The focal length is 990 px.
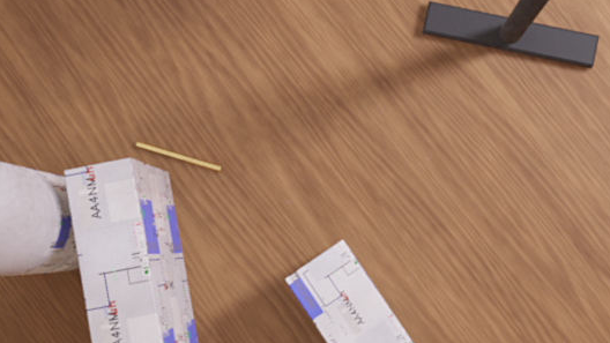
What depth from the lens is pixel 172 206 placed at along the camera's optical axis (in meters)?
0.92

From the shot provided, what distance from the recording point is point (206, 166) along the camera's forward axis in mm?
926

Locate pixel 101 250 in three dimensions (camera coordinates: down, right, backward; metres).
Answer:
(0.061, -0.159, -0.775)

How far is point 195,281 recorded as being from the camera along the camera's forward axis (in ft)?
3.03

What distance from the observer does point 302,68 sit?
0.93m

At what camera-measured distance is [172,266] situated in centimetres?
86.7

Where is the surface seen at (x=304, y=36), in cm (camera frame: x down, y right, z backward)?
(-12.8, -0.1, -93.5)

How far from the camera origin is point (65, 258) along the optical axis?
33.11 inches

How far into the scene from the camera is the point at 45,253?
777 mm

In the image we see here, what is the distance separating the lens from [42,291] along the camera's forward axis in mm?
931

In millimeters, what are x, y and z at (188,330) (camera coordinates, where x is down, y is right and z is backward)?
(142, -103, -885)

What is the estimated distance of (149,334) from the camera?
768 millimetres
